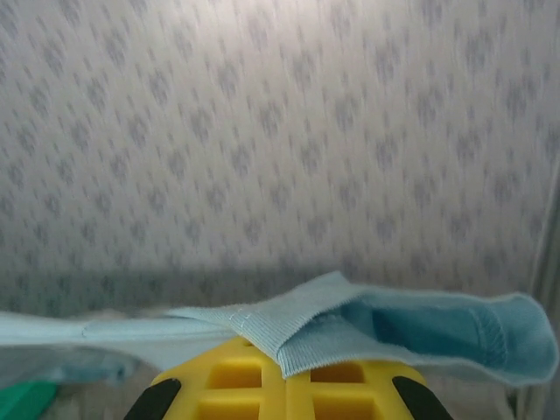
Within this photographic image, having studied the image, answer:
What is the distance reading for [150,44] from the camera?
20.33 inches

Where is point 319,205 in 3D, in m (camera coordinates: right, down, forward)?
(0.065, -0.009, 0.574)

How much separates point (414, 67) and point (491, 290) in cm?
39.5

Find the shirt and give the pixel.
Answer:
(420, 328)

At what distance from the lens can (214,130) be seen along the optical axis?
554 mm

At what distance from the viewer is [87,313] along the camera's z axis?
788 mm

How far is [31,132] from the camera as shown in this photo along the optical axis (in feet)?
2.02

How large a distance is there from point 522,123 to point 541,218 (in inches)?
6.05

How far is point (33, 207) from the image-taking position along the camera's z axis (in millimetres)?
687

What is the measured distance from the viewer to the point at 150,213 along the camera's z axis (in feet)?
2.10

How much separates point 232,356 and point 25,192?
0.78 meters

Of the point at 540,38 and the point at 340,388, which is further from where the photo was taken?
the point at 540,38

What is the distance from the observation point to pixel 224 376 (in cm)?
7.3

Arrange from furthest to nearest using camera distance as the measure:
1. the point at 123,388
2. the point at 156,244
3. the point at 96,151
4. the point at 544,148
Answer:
the point at 123,388 > the point at 156,244 > the point at 96,151 > the point at 544,148

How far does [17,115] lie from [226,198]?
1.326ft

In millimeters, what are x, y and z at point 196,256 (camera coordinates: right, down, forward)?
(-165, 90, 664)

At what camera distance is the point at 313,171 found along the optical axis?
55.2cm

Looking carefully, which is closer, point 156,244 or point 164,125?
point 164,125
